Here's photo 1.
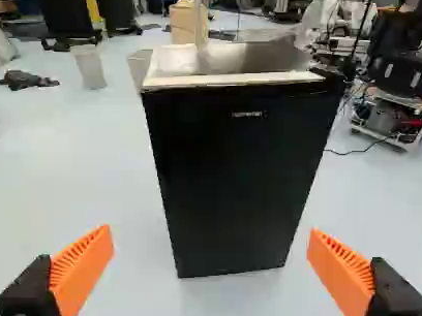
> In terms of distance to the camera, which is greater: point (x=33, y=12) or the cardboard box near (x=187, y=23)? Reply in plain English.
Point (x=33, y=12) is further.
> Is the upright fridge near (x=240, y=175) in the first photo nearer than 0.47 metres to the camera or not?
no
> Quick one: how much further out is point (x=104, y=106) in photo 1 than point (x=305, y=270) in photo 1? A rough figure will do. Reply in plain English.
Looks like 1.4 metres.
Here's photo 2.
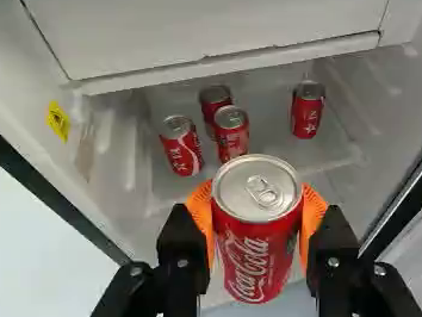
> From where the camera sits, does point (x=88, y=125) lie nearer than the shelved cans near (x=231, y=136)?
yes
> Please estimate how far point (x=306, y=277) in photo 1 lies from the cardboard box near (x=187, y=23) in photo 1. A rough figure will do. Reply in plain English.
About 3.6 metres apart.
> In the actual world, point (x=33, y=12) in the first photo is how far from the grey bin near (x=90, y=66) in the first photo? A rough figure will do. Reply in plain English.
~4.0 metres
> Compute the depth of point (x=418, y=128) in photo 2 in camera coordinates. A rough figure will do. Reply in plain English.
It's about 0.3 metres away.
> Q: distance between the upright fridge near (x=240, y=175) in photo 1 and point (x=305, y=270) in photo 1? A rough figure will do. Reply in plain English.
0.6 metres or so.
